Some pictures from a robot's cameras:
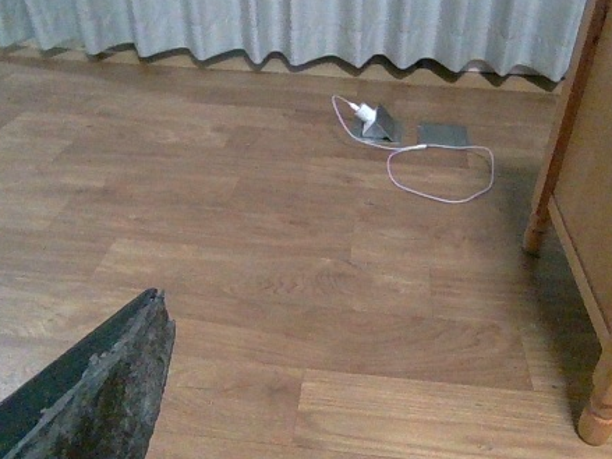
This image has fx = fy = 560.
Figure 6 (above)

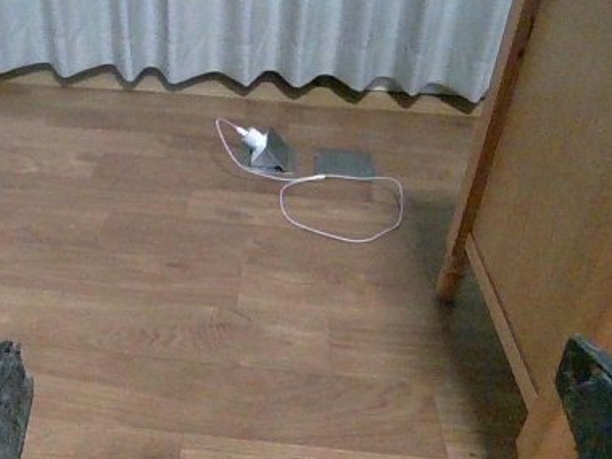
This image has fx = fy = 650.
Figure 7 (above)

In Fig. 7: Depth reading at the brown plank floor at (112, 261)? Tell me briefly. It's about 104.8 cm away.
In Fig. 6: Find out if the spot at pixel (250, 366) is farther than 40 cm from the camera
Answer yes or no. yes
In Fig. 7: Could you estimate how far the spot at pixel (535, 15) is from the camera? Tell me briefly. Looks like 75.7 cm.
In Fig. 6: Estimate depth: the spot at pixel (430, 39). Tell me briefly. Depth: 164.6 cm.
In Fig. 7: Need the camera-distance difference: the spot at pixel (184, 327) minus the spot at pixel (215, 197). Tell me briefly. Depth difference is -33.8 cm.
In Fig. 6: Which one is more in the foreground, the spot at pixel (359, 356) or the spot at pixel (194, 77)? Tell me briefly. That would be the spot at pixel (359, 356).
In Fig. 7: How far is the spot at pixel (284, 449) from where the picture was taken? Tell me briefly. It's about 76.5 cm away.
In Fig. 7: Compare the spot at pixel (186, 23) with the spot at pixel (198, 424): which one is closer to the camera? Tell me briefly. The spot at pixel (198, 424) is in front.
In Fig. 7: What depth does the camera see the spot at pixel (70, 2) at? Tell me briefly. Roughly 158.1 cm.
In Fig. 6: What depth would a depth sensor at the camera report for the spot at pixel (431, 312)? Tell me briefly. Maybe 88.5 cm.
